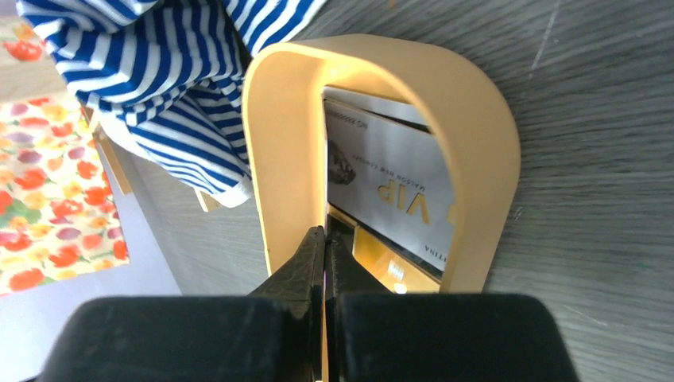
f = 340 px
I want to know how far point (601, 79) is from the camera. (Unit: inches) Approximately 3.4 inches.
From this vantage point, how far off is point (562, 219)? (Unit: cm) Approximately 10.8 centimetres.
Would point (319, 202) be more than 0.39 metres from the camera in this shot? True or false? False.
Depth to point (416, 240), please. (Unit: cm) Approximately 14.3 centimetres.
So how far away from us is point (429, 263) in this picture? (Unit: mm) Approximately 142 millimetres.
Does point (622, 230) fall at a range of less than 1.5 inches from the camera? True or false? False.
